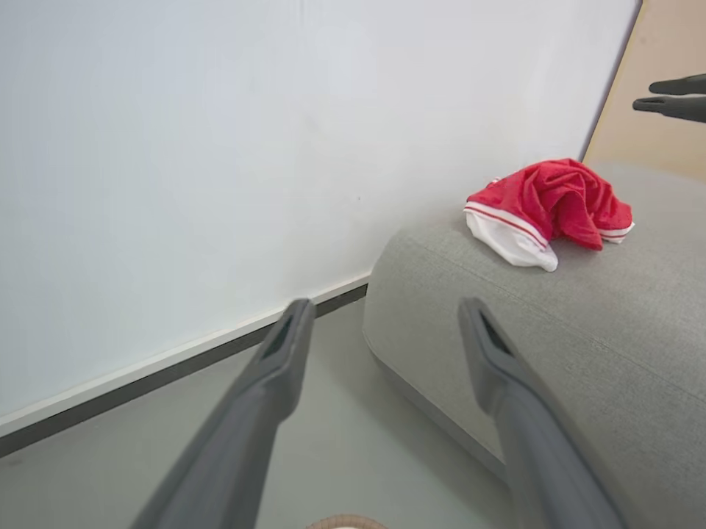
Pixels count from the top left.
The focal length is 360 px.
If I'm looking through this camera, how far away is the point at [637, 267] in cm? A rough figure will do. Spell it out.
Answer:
forty-three centimetres
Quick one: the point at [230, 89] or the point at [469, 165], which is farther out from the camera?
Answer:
the point at [469, 165]
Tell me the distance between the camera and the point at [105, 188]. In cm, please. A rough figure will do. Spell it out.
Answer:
forty-nine centimetres
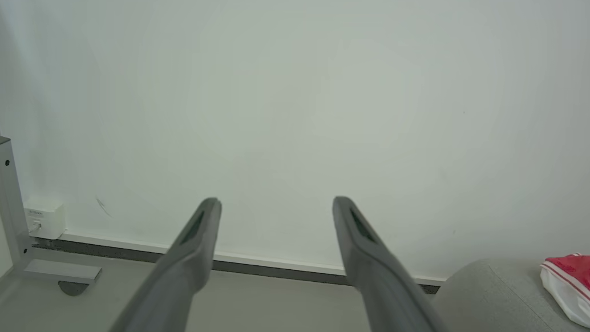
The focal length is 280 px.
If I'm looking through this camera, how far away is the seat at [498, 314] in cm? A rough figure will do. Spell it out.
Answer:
fifty-three centimetres
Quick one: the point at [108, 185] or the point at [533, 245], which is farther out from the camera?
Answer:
the point at [533, 245]
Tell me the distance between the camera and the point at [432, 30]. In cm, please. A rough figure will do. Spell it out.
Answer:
sixty-five centimetres
